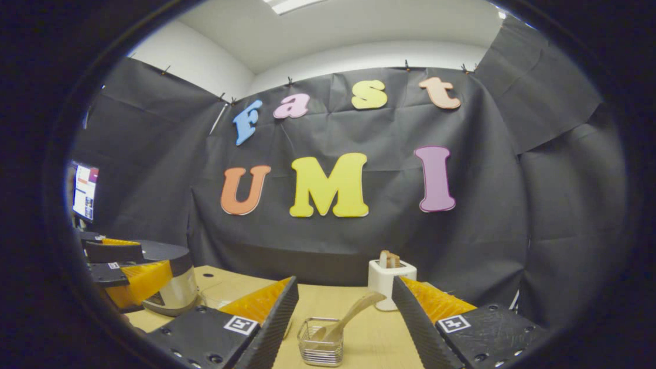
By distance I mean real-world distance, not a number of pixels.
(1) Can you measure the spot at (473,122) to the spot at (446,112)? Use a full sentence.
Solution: The spot at (446,112) lies at a distance from the spot at (473,122) of about 143 mm.
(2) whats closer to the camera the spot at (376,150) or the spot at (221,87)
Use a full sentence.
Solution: Of the spot at (221,87) and the spot at (376,150), the one nearer the lens is the spot at (376,150).
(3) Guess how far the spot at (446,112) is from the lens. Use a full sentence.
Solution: The distance between the lens and the spot at (446,112) is 736 mm.
